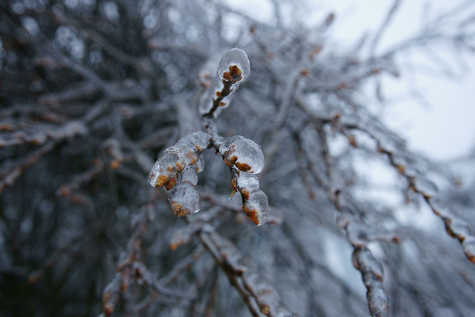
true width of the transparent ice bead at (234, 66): 10 millimetres
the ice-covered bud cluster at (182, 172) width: 13 millimetres
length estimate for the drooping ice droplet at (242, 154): 14 millimetres
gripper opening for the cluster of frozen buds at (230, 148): 28 millimetres
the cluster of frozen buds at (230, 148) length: 50 millimetres
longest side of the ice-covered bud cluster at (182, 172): 23 millimetres
